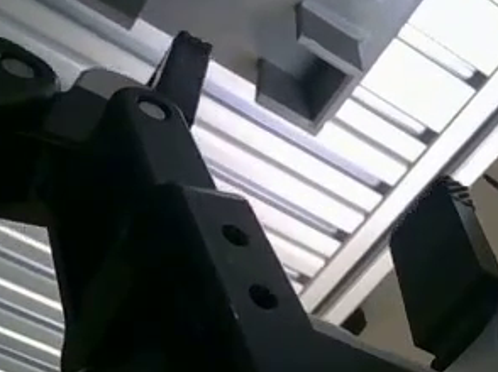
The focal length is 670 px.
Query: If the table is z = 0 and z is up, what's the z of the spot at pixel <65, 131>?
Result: 22.1 cm
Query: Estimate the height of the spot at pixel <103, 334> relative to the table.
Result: 24.6 cm
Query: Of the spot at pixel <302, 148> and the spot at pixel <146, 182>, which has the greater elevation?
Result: the spot at pixel <146, 182>
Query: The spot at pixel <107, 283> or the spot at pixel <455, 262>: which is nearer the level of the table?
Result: the spot at pixel <455, 262>
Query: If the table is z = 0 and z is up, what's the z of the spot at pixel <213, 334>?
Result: 25.7 cm
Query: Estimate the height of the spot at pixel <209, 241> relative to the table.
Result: 24.6 cm
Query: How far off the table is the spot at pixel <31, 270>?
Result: 0.0 cm
